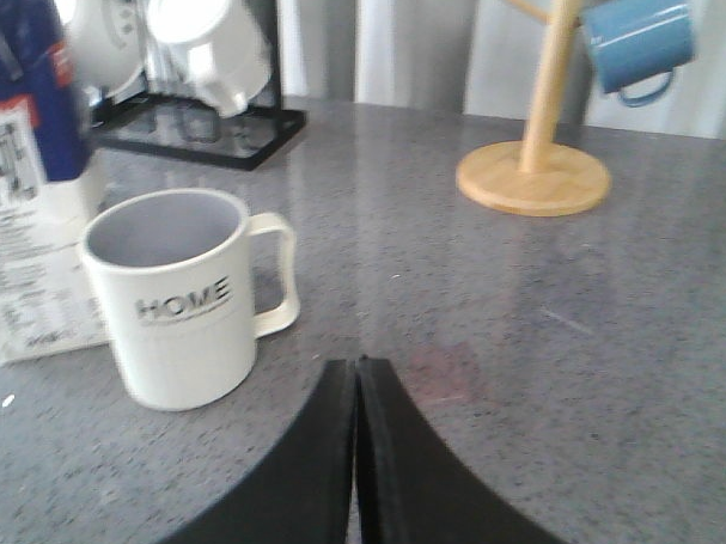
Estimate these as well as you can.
What's the distance from my viewpoint to point [248, 316]? Use mm. Answer: 334
If I drew a straight line from point [154, 521] to point [74, 86], how long would it be? Use mm. Answer: 232
Depth reading at point [154, 521]? Use mm. Answer: 277
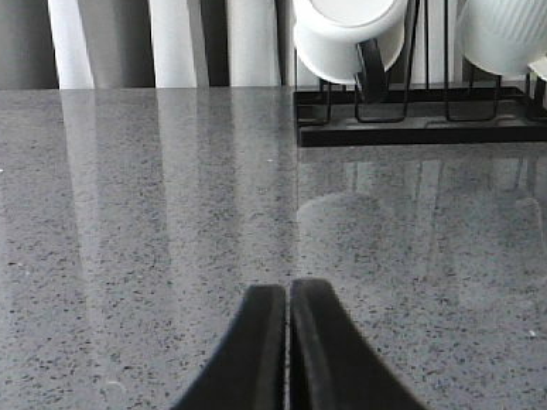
What's the distance from my viewpoint to point [310, 382]? Use mm. Answer: 86
If I drew a straight line from point [143, 159] to point [515, 168], how long would it be? Use mm. Answer: 295
Depth reading at point [143, 159]? Use mm. Answer: 570
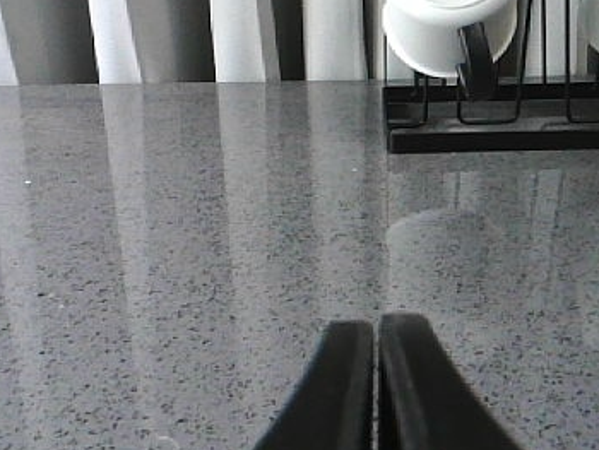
What's the distance from my viewpoint to point [274, 317]? Use mm. Answer: 389
If I drew a straight line from point [52, 29] to point [538, 69], how long would it be? Use mm. Answer: 454
Depth reading at point [52, 29]? Use mm. Answer: 814
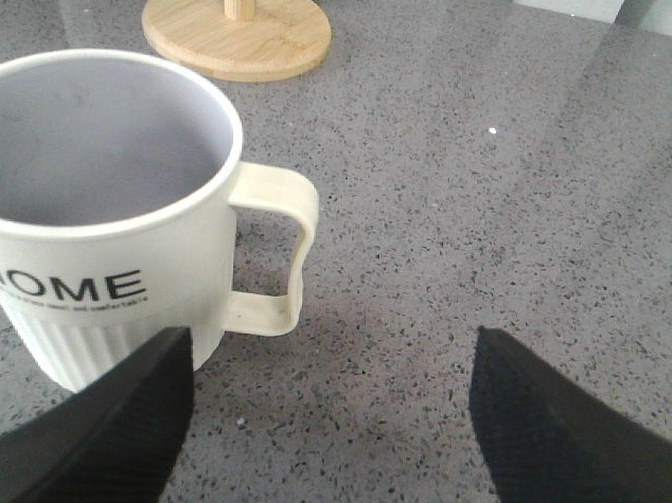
What's the distance from my viewpoint to point [561, 126]? Use mm. Answer: 365
If I drew a straight line from point [561, 126] to point [246, 25], how long would it be? Use mm. Answer: 232
Depth reading at point [80, 449]? Use mm. Answer: 71
